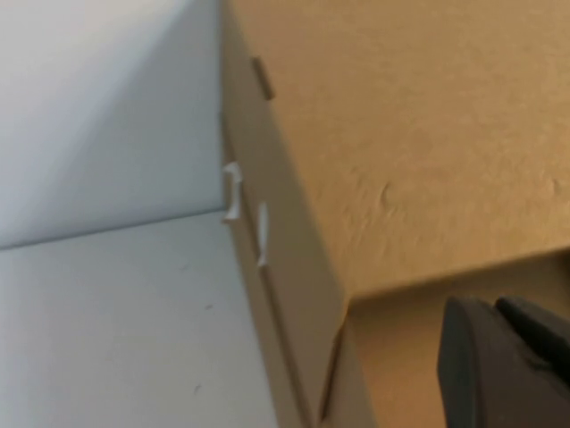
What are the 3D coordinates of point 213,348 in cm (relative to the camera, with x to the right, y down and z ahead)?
(-7.2, 13.6, 55.1)

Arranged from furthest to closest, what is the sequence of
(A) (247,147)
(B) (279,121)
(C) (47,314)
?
(C) (47,314), (A) (247,147), (B) (279,121)

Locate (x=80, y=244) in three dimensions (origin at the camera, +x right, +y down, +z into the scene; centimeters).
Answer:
(-24.3, 3.6, 65.2)

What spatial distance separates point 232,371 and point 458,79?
342 mm

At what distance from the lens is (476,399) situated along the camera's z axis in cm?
8.5

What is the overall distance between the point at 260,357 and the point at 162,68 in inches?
11.90

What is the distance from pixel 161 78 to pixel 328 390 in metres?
0.360

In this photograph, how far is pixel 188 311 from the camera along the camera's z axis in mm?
582

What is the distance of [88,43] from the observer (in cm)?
50.3

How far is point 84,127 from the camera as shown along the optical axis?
0.563m

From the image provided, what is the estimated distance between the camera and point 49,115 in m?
0.544

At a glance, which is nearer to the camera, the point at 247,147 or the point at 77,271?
the point at 247,147

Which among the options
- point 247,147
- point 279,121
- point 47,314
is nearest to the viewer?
point 279,121

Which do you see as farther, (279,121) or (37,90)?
(37,90)

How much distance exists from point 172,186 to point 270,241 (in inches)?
10.89

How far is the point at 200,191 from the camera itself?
0.666 m

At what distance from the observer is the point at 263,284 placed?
18.48 inches

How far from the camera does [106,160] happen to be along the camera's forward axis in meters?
0.598

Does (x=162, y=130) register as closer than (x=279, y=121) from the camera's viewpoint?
No

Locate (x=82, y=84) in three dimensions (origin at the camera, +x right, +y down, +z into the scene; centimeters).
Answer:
(-19.5, -12.5, 52.9)

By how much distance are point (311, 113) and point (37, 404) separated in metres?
0.390

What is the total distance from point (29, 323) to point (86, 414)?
13.1 centimetres

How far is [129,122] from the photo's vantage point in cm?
57.3
